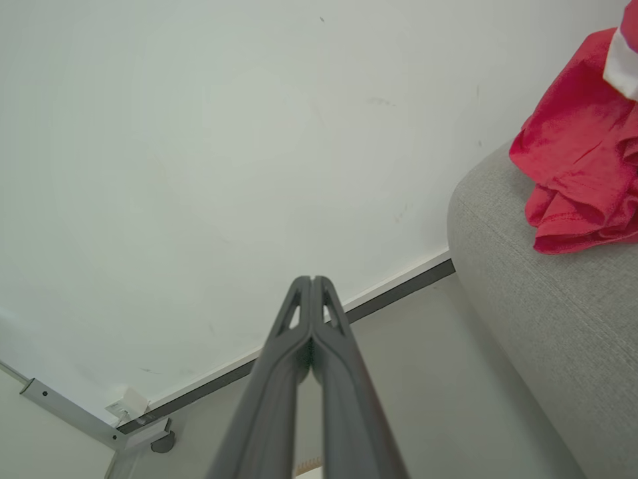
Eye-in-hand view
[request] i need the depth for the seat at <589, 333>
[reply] I'd estimate 217 mm.
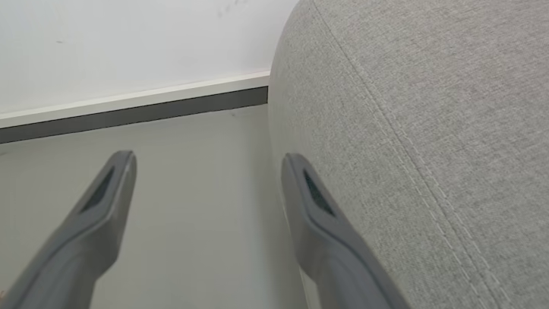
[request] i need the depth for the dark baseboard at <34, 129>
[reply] I'd estimate 664 mm.
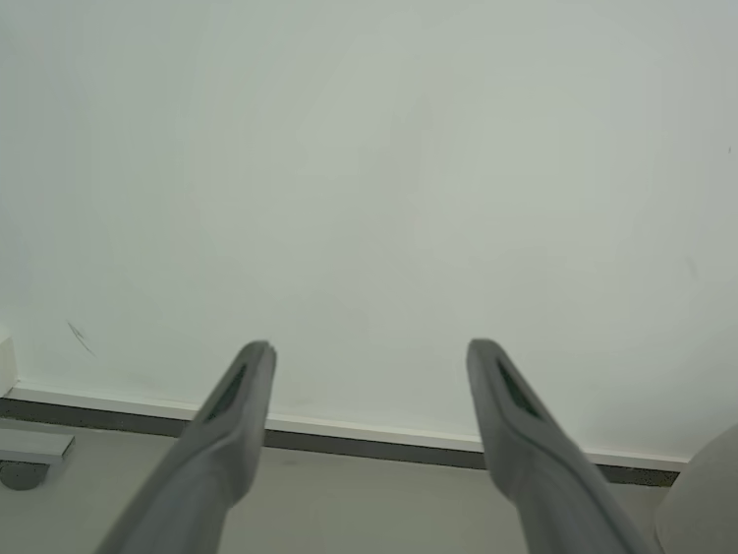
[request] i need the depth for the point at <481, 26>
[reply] I'd estimate 593 mm.
